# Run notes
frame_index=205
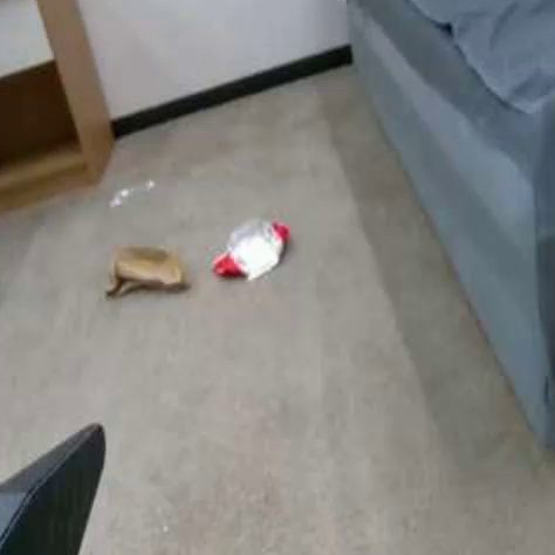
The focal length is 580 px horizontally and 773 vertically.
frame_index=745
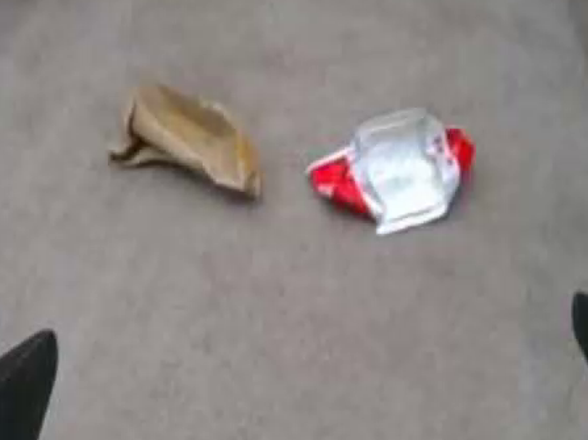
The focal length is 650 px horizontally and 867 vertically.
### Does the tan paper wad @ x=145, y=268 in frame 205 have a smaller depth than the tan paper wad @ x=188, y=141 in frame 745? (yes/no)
no

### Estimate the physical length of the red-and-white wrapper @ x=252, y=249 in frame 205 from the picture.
11.6 cm

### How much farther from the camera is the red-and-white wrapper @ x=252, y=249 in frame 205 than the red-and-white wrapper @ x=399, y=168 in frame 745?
50.6 cm

